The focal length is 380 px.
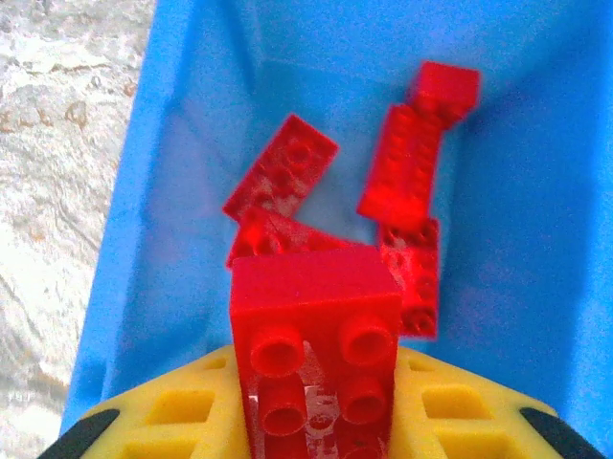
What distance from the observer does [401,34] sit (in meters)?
0.18

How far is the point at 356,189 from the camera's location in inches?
8.62

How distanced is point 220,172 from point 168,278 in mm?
69

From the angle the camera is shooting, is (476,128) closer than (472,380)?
No

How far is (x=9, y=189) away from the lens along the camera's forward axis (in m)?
0.22

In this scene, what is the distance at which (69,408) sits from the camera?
103mm

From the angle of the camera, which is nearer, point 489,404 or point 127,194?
point 489,404

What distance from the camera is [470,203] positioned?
19.3cm

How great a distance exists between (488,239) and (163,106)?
0.468ft

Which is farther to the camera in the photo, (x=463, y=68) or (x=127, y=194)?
(x=463, y=68)

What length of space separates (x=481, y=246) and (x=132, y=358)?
5.90 inches

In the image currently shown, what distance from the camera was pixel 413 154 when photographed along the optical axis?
0.19m

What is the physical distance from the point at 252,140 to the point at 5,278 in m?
0.16

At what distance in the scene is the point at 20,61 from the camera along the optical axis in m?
0.22

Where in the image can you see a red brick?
(314, 320)

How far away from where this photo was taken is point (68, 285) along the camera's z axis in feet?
0.70

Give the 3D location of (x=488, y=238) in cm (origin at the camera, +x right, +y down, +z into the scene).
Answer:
(8.0, 0.4, 16.8)

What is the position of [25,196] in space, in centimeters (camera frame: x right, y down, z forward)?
(-16.6, -2.0, 21.6)
